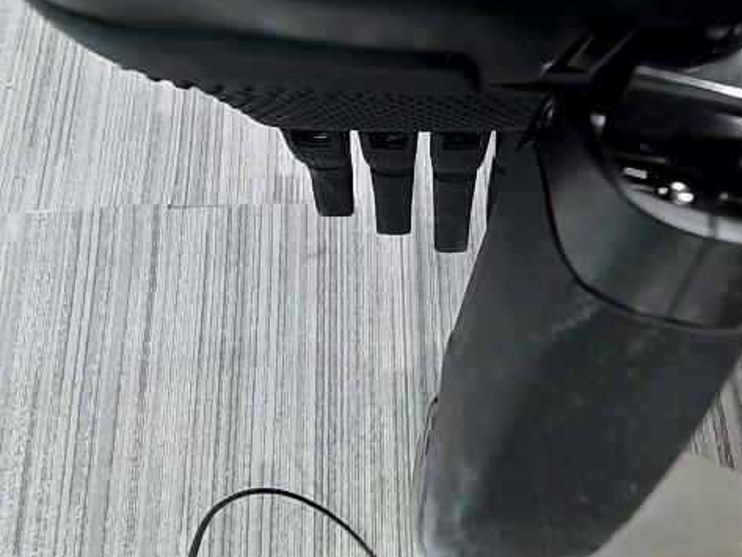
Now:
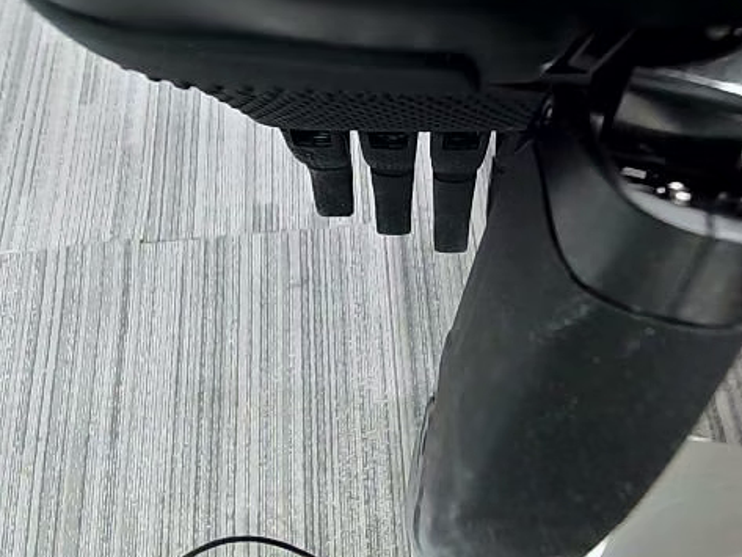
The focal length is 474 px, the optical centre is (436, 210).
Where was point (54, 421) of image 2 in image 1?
[88, 370]
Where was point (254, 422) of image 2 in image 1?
[271, 382]
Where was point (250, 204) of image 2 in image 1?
[271, 175]
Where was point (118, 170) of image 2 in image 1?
[148, 136]
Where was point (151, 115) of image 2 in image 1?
hidden
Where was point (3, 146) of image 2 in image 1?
[41, 109]
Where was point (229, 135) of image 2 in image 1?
hidden
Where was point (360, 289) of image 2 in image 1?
[374, 262]
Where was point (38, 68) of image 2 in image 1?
hidden
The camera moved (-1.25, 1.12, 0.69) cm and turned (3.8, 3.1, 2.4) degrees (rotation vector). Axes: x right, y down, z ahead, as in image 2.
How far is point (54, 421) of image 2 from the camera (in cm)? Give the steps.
Match in image 1: (88, 370)
Lens distortion: small
Corrected for the turn = (88, 370) rotated by (-3.8, -3.1, -2.4) degrees = (45, 430)
Parallax in x = 45 − 54 = -9 px, too small to triangulate
Depth ≈ 48.9 cm
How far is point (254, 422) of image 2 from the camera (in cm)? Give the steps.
Match in image 1: (271, 382)
Lens distortion: small
Corrected for the turn = (271, 382) rotated by (-3.8, -3.1, -2.4) degrees = (245, 430)
Parallax in x = 245 − 254 = -9 px, too small to triangulate
Depth ≈ 49.3 cm
